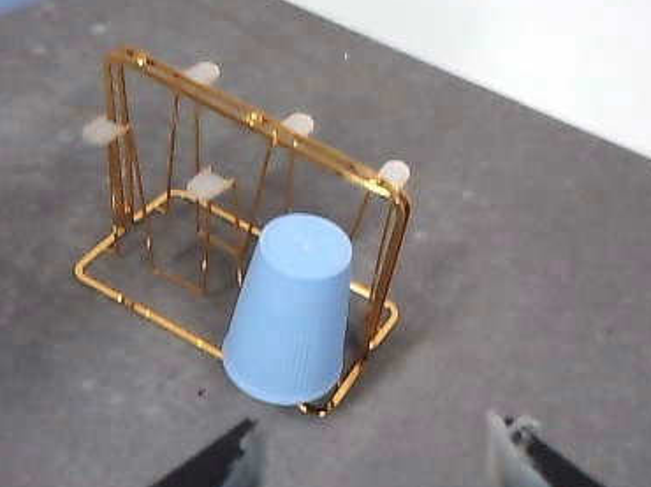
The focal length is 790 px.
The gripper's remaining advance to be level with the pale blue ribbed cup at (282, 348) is 326 millimeters.
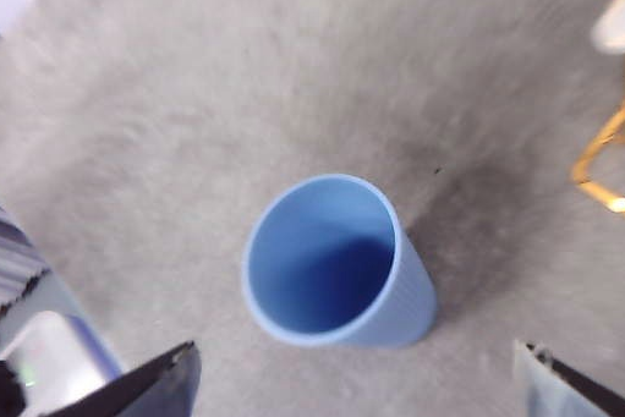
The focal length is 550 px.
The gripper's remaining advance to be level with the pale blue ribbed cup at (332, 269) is 192 millimeters.
